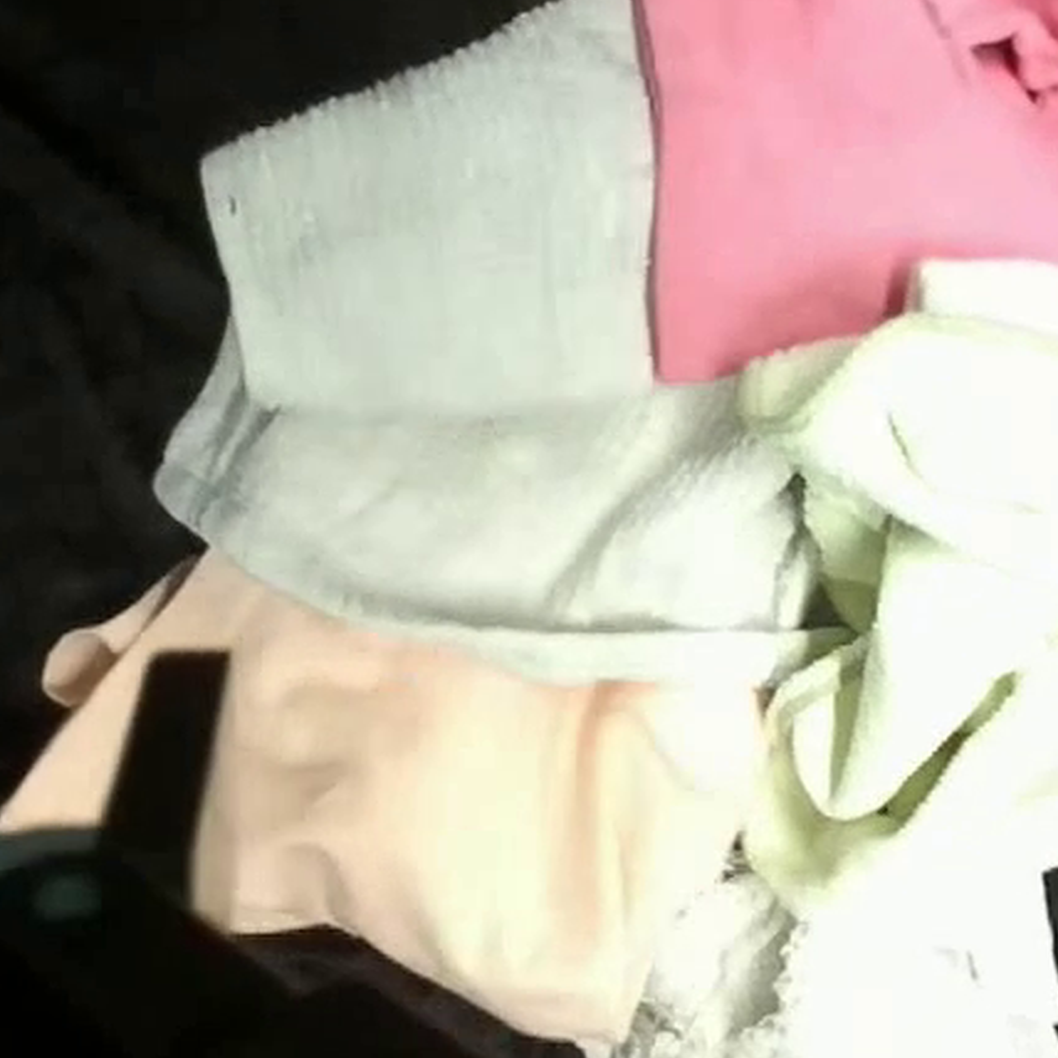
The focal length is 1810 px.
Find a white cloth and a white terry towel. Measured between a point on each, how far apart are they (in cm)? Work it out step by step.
White cloth: at (1054, 562), depth ≈ 43.3 cm
White terry towel: at (428, 216), depth ≈ 45.6 cm
Difference in the image plane ≈ 17.2 cm
Depth difference = 45.6 - 43.3 = 2.3 cm
Distance = sqrt(difference in the image plane^2 + depth difference^2) = sqrt(17.2^2 + 2.3^2) = 17.4 cm
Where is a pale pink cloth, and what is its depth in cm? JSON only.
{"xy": [965, 43], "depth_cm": 50.2}
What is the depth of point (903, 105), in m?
0.454
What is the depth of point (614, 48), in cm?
46.6
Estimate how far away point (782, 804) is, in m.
0.515
